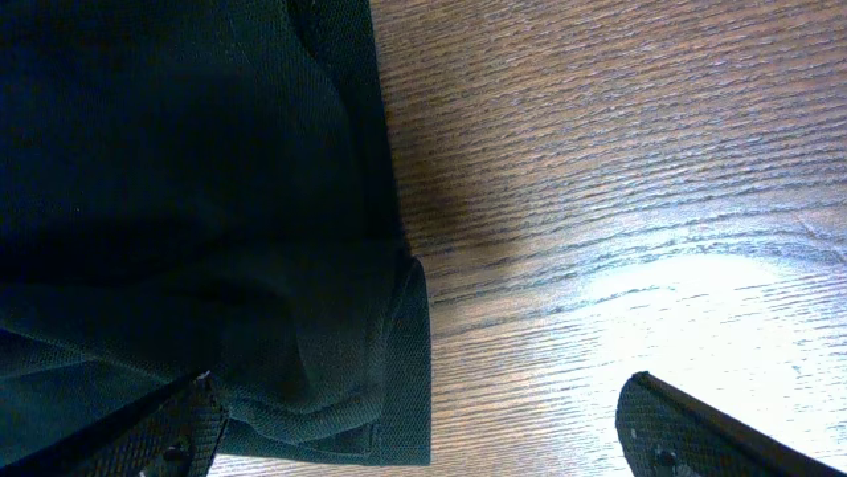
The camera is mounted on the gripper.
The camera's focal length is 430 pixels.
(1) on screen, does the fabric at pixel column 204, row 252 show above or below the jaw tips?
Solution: above
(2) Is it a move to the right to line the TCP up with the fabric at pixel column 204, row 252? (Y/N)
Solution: N
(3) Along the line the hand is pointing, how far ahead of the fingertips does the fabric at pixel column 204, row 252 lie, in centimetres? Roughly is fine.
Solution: 4
